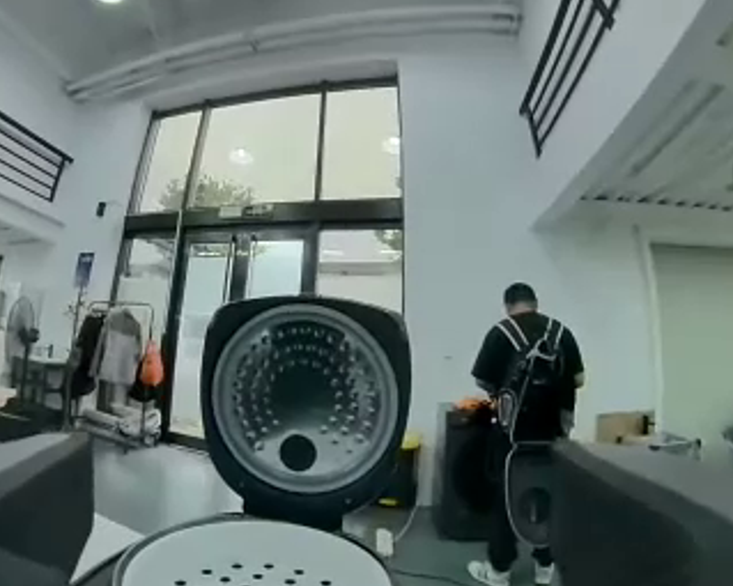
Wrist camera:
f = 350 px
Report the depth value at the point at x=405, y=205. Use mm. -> It's about 3331 mm away.
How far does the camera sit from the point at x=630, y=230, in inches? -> The depth is 117.2 in.
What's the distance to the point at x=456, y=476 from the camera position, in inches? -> Depth: 82.0 in.
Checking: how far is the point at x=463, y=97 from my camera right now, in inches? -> Close to 134.0 in.
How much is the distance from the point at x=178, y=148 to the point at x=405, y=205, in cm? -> I get 316.8 cm.
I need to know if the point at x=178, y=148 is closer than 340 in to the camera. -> Yep
